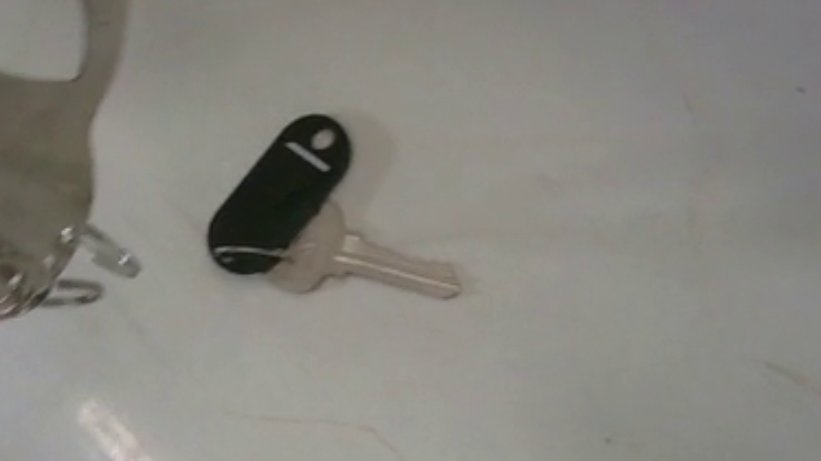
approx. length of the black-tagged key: 4.7 cm.
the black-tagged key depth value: 22.5 cm.
